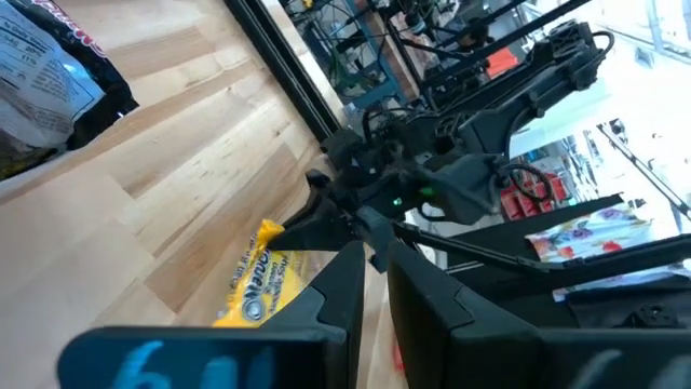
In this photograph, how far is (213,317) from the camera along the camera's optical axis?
1.015 ft

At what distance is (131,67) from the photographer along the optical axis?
33.2cm

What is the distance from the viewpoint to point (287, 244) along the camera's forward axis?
360 mm

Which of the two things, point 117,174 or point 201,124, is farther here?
point 201,124

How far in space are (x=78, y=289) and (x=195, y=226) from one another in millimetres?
109

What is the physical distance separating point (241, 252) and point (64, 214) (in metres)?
0.158

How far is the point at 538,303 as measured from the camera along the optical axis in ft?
8.927

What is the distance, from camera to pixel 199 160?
362 millimetres

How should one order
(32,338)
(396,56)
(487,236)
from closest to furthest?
(32,338) < (396,56) < (487,236)

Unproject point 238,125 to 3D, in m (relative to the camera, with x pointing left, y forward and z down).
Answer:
(0.136, 0.434, -0.089)

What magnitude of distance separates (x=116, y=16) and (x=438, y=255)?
0.801 metres

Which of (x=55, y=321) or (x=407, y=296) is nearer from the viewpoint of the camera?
(x=407, y=296)

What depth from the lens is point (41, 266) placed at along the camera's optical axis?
8.67 inches

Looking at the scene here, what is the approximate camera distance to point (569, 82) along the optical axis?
0.429 meters

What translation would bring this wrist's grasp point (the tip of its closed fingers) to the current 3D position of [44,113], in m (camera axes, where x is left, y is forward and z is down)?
(0.153, 0.054, -0.059)

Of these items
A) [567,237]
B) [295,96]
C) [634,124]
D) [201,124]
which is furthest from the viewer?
[634,124]

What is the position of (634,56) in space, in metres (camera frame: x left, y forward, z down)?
(-3.699, 4.464, -1.816)

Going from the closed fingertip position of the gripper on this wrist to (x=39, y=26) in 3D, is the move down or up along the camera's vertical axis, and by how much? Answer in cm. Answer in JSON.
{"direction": "up", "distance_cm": 8.9}

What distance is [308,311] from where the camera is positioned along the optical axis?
6.3cm

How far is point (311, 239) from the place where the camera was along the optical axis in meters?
0.360

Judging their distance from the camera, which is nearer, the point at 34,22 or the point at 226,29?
the point at 34,22

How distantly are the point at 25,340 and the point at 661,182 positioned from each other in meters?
5.656

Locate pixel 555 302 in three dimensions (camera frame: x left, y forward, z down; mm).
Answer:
(-1592, 2657, 801)

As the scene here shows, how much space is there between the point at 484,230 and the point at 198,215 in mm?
3818

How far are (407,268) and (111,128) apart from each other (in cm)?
31.0

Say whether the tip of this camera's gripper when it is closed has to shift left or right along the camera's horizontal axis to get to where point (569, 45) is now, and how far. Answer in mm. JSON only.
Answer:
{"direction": "right", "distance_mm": 276}

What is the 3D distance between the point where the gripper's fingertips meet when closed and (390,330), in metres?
0.492
